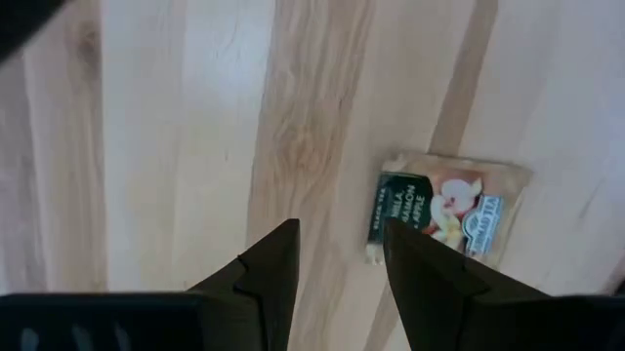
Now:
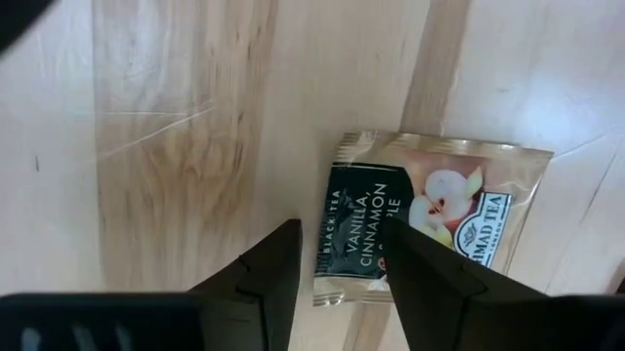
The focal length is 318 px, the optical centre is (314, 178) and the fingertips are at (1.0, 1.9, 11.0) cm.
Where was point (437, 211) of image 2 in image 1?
[449, 205]
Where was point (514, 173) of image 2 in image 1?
[504, 183]
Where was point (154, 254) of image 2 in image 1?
[275, 211]
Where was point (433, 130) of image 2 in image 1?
[452, 151]
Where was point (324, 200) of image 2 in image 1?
[375, 193]
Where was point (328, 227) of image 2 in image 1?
[377, 212]
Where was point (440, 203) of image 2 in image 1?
[452, 200]
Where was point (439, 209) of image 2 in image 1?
[451, 204]
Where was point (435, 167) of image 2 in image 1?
[448, 177]
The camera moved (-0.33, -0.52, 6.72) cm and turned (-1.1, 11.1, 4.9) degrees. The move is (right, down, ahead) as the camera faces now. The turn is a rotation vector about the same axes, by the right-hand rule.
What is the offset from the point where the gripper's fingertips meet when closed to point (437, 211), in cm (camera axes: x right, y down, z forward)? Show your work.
Same point in image 1: (449, 205)
Lens distortion: small
Without the rotation = (449, 205) rotated by (1.1, -11.1, -4.9) degrees = (382, 189)
Shift in x = 382 - 437 = -55 px
Pixels from centre = 382 - 314 = 68 px
Depth = (focal length * move right - pixels from centre * move ahead) / shift = (318 * (-0.33) - 68 * 6.72) / (-55) = (-104.94 - 456.96) / (-55) = -561.9 / (-55) = 10.2 cm
Right of the camera = (x - centre x) * depth / focal length = (437 - 314) * 10.2 / 318 = 3.9 cm
Down from the camera = (y - centre y) * depth / focal length = (211 - 178) * 10.2 / 318 = 1.1 cm
Offset = (right, down, depth) - fingertips = (3.9, 1.1, 10.2) - (1.0, 1.9, 11.0) = (2.9, -0.8, -0.8) cm
Is that point where the fingertips would close? maybe
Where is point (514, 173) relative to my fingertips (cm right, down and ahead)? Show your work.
Same point in image 1: (504, 183)
Lens distortion: small
Without the rotation = (504, 183) rotated by (1.1, -11.1, -4.9) degrees = (428, 164)
Shift in x = 428 - 514 = -86 px
Pixels from centre = 428 - 314 = 114 px
Depth = (focal length * move right - pixels from centre * move ahead) / shift = (318 * (-0.33) - 114 * 6.72) / (-86) = (-104.94 - 766.08) / (-86) = -871.02 / (-86) = 10.1 cm
Right of the camera = (x - centre x) * depth / focal length = (514 - 314) * 10.1 / 318 = 6.4 cm
Down from the camera = (y - centre y) * depth / focal length = (173 - 178) * 10.1 / 318 = -0.2 cm
Offset = (right, down, depth) - fingertips = (6.4, -0.2, 10.1) - (1.0, 1.9, 11.0) = (5.4, -2.1, -0.9) cm
Is that point where the fingertips would close? no
